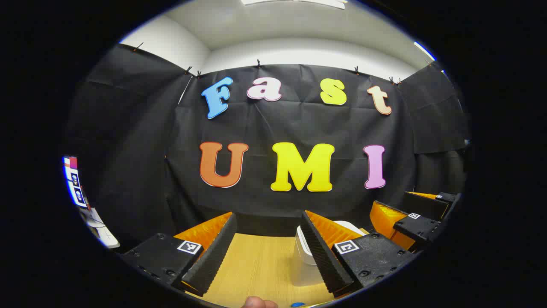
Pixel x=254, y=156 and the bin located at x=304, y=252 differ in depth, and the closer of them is the bin located at x=304, y=252.
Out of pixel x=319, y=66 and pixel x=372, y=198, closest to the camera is pixel x=372, y=198.
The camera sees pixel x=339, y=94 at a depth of 0.737 meters.
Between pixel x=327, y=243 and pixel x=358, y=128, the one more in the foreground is pixel x=327, y=243.
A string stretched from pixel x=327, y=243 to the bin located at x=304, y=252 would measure 0.266 meters.
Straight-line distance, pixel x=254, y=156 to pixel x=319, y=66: 0.908 meters.
